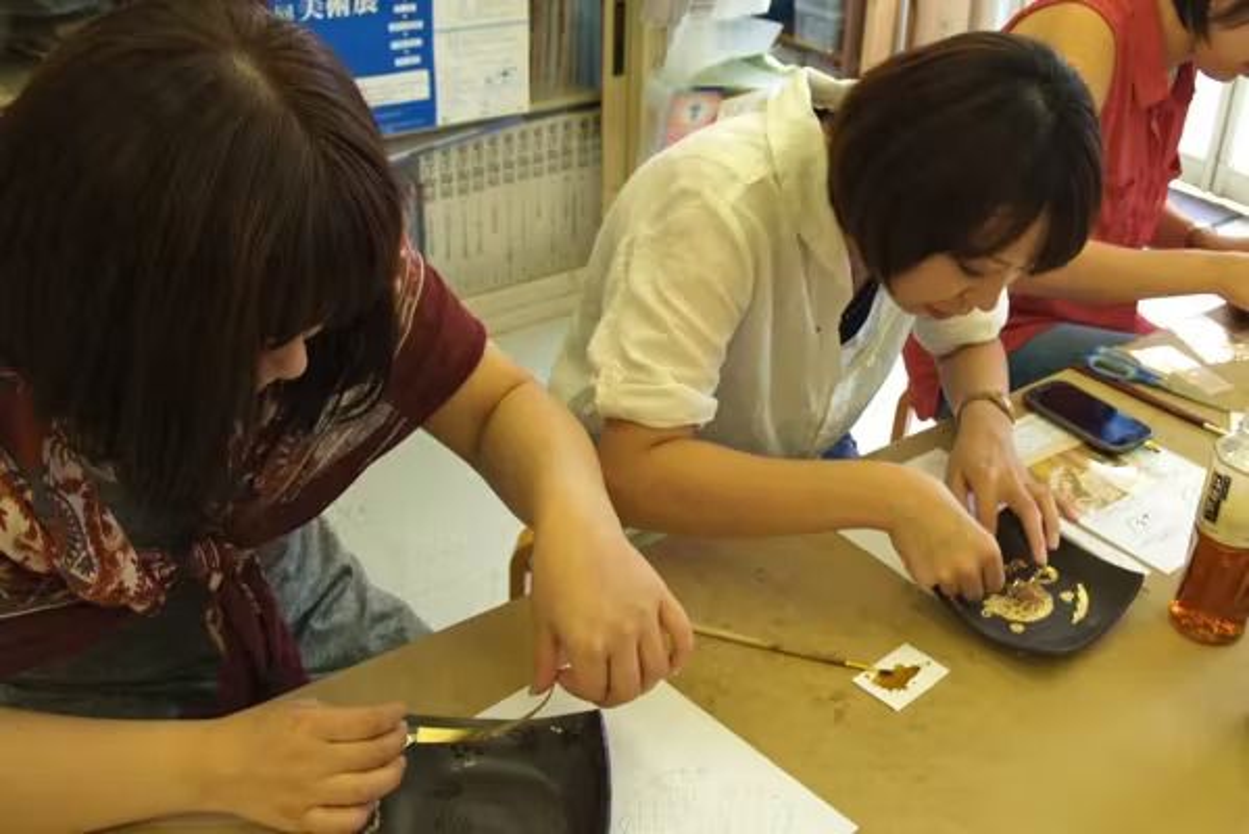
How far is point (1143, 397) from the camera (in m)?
1.283
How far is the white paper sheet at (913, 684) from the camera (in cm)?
91.2
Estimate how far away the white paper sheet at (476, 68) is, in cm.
261.3
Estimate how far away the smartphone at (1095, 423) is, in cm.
123.4
